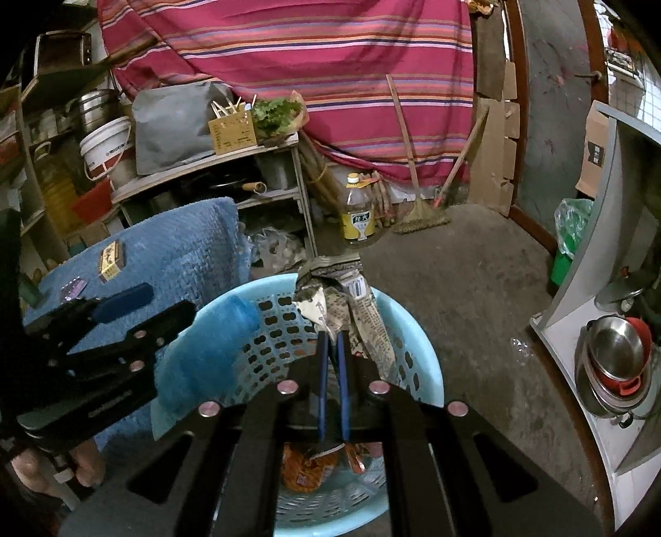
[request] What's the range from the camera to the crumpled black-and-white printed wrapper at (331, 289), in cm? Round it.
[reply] 13
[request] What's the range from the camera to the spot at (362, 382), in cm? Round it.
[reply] 8
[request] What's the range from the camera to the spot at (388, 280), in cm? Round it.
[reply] 100
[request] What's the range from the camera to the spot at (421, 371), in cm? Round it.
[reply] 19
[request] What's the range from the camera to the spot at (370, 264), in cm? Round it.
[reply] 109
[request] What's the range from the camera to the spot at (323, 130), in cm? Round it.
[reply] 110
